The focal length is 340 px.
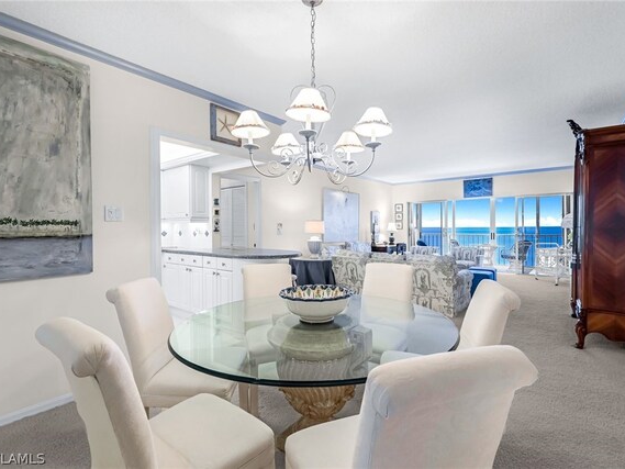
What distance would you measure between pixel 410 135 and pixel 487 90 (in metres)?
1.61

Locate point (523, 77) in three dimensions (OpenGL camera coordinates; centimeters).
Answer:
(184, 137, -294)

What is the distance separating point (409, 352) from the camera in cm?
148

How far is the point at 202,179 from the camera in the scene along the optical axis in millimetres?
5345

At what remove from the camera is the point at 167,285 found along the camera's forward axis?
4.89 metres

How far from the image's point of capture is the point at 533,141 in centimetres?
520

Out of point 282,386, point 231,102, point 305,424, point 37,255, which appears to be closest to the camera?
point 282,386

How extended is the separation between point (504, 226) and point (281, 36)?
8445 millimetres

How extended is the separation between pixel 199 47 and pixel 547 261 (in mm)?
8543

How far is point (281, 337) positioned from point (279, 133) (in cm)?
302

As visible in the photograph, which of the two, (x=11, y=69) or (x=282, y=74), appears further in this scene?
(x=282, y=74)

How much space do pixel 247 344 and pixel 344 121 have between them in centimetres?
319

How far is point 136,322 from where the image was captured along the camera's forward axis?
5.69 feet

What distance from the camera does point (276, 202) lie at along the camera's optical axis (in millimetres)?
6173

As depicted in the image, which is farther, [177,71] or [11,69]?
[177,71]

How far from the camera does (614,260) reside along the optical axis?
305 cm

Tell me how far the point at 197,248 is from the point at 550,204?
800 cm

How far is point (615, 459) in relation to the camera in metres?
1.68

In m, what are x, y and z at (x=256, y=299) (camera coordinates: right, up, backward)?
(-0.41, -0.48, -2.55)

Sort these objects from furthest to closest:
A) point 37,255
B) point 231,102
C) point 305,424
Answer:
point 231,102 > point 37,255 > point 305,424

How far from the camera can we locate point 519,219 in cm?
844

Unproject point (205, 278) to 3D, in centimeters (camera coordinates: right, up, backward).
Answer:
(-130, -54, -422)

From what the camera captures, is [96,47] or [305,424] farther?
[96,47]
